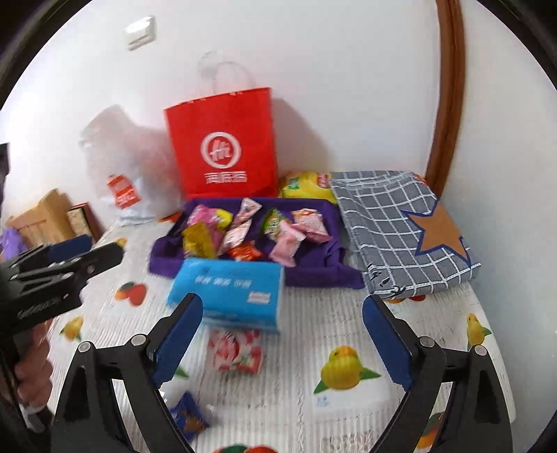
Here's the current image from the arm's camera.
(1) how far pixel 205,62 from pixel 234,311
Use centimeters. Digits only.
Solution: 52.9
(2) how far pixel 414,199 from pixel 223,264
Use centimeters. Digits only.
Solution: 43.3
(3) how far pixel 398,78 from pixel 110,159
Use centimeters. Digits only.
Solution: 71.2
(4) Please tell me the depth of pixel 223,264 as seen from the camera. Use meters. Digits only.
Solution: 0.294
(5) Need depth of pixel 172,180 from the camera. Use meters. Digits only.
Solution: 0.479
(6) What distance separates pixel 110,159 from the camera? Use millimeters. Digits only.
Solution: 343
